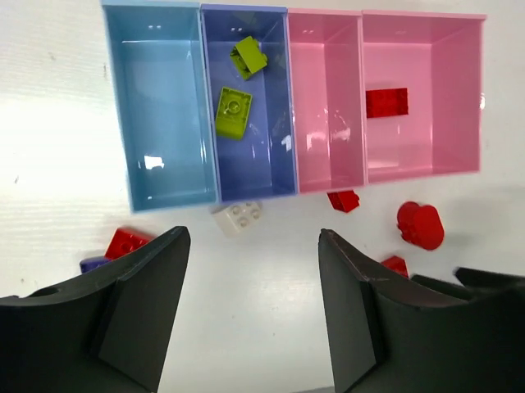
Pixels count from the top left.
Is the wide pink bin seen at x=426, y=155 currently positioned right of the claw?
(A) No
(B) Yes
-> (B) Yes
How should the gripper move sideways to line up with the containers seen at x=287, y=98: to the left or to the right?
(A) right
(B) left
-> (A) right
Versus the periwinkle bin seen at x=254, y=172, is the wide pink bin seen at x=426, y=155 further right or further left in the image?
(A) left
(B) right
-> (B) right
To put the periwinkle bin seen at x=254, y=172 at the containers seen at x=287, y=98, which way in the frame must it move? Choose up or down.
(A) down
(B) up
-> (B) up
